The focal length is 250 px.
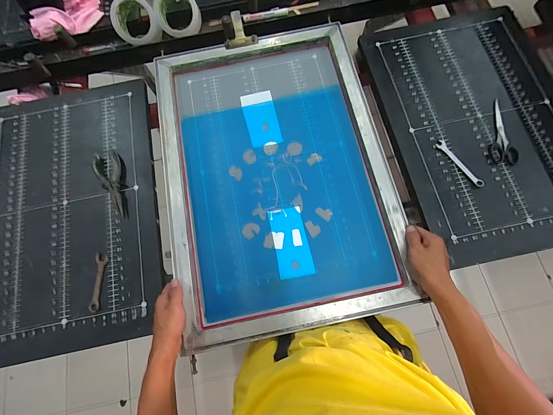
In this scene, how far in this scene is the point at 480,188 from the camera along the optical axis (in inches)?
20.83

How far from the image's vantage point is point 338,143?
57.2 centimetres

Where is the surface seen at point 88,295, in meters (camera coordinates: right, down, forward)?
(-0.380, 0.177, 0.509)

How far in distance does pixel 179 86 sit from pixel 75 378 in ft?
5.170

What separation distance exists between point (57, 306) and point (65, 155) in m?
0.340

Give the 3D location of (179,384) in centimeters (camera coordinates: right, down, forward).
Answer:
(-47.3, 86.2, 123.0)

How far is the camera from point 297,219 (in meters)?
0.531

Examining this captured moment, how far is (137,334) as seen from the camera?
0.489 meters

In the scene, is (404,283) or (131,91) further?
(131,91)

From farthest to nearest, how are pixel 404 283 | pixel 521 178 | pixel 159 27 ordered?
pixel 159 27
pixel 521 178
pixel 404 283

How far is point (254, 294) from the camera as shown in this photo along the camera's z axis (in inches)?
19.41

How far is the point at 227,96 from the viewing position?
0.614m

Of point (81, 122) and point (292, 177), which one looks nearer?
point (292, 177)

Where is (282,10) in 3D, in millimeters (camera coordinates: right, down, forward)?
(17, -529, 675)

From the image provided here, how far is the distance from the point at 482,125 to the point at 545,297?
1.349 m

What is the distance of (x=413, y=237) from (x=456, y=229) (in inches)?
4.73

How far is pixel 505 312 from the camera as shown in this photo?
132.1 centimetres

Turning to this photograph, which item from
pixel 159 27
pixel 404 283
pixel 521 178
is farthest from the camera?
pixel 159 27

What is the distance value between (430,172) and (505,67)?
1.143 ft

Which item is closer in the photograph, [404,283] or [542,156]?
[404,283]

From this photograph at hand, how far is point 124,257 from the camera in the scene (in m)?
0.529

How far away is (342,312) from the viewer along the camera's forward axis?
458 mm

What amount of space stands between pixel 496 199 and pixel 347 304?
39.3 centimetres
